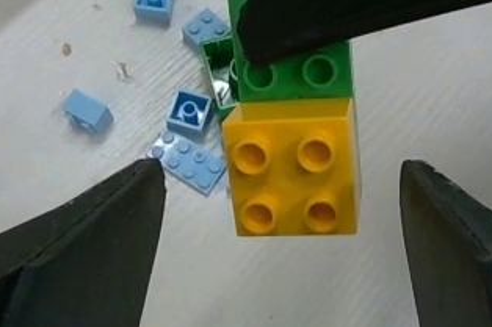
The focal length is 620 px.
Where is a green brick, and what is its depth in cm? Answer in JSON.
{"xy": [318, 74], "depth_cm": 16.3}
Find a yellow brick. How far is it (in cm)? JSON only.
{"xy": [290, 149], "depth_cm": 14.9}
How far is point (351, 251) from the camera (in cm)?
26.0
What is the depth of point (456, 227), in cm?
9.9
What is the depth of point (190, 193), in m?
0.259
